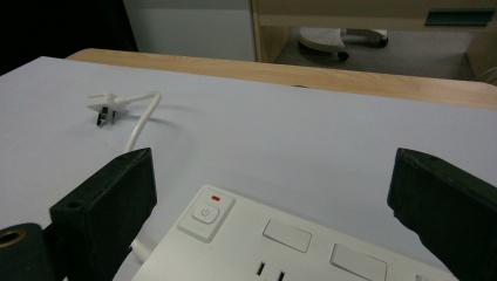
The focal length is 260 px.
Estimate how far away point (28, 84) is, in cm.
44.6
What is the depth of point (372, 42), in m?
1.79
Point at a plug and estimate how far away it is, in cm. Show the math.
Pixel: (104, 102)
Edges: (95, 110), (128, 103)
Span in pixels = √((128 - 95)² + (110 - 103)²) = 34 px
Real span ≈ 4.3 cm
Depth = focal length × real span / span in pixels = 260 × 4.3 / 34 = 32.9 cm
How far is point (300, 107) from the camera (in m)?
0.31
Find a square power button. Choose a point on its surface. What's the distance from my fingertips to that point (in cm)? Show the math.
Where the fingertips would meet: at (268, 155), depth ≈ 11.2 cm
Square power button: at (201, 223), depth ≈ 17.6 cm
Ahead = object depth - fingertip depth = 17.6 - 11.2 = 6.4 cm
Right of the fingertips ≈ -4.1 cm
Down from the fingertips ≈ 5.1 cm
Distance = √(ahead² + right² + down²) = √(6.4² + (-4.1)² + 5.1²) = 9.2 cm
